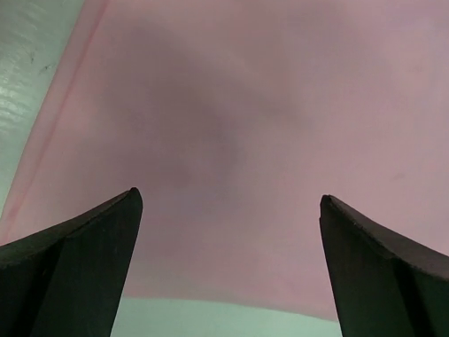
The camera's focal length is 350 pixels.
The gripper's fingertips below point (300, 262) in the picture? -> No.
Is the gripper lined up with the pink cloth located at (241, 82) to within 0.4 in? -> No.
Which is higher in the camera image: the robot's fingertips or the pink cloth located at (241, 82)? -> The pink cloth located at (241, 82).
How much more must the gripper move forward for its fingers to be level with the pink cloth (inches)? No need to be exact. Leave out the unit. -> 4
